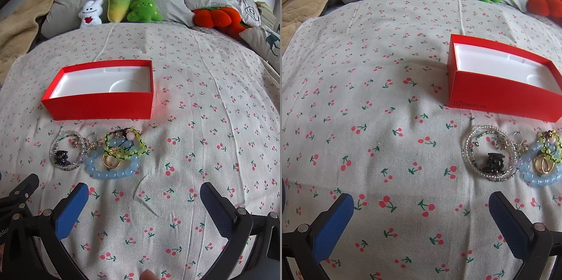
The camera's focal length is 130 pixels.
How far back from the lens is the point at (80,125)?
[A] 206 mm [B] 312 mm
A
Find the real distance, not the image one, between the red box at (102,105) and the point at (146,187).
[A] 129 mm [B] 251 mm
A
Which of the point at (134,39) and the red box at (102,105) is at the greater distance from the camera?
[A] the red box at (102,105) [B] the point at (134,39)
B
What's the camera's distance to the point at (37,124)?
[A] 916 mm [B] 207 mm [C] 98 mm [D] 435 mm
B
